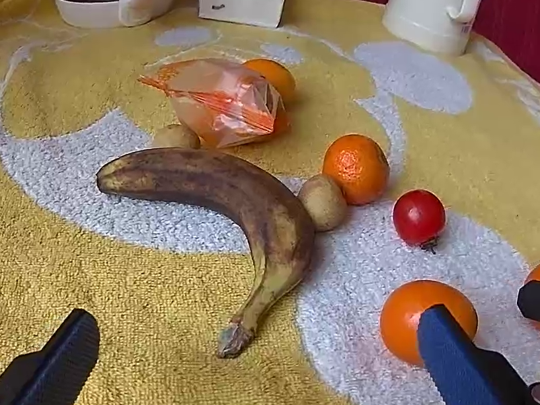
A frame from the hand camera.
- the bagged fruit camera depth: 211 mm
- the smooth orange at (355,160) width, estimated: 39 mm
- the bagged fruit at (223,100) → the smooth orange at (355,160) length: 77 mm
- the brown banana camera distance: 198 mm
